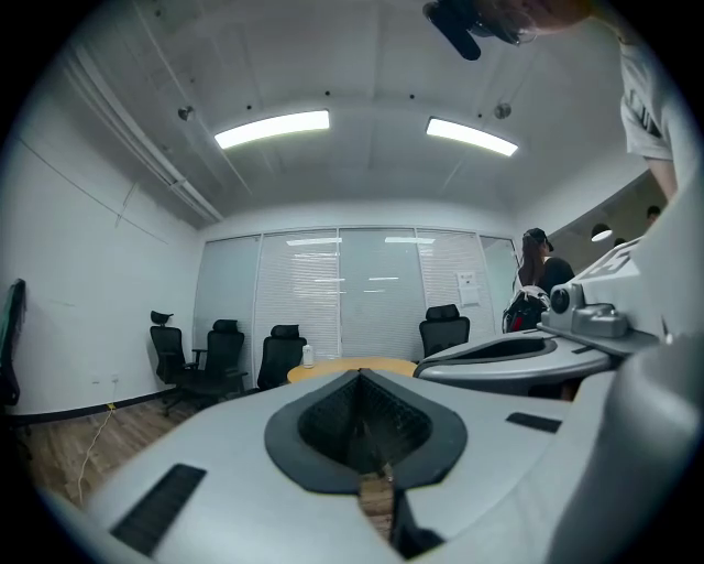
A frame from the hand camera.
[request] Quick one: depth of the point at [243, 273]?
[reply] 2000 mm or so.
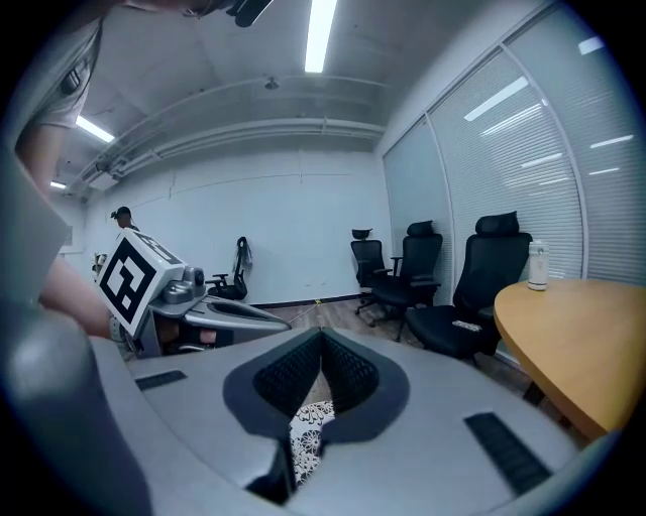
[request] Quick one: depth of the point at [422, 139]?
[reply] 1291 mm or so.
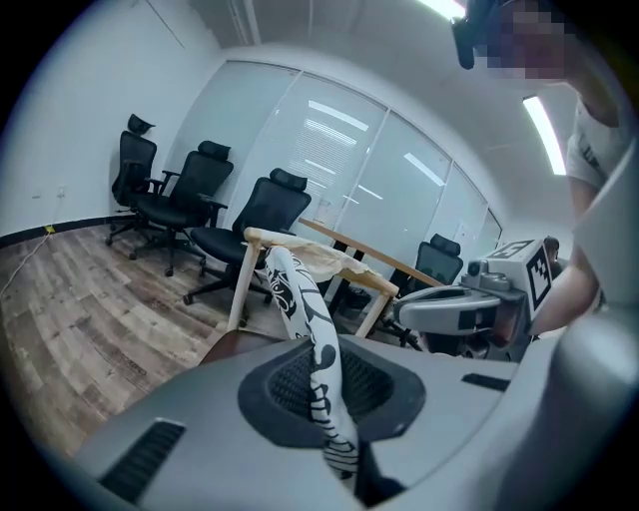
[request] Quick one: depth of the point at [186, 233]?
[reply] 1096 mm or so.
